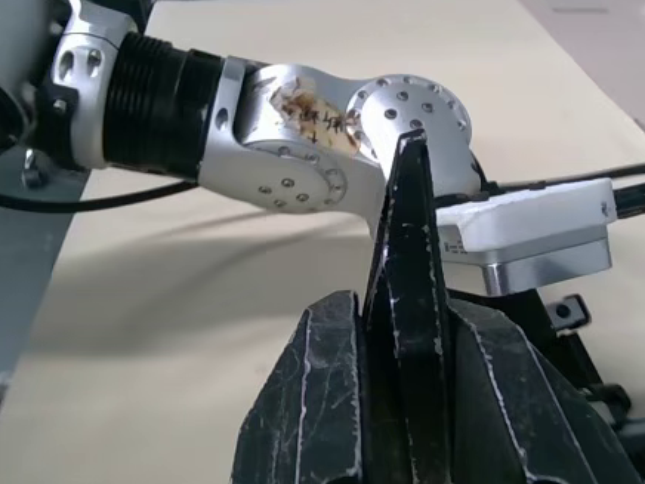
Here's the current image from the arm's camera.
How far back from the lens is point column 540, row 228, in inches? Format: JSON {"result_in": 5.9}
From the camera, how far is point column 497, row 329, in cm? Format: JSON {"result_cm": 7.6}
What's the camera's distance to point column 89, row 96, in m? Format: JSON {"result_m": 0.244}
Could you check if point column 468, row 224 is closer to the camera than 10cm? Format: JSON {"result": false}
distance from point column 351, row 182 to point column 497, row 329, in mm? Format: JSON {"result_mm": 194}
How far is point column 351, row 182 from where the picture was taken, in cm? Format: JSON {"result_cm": 26.6}
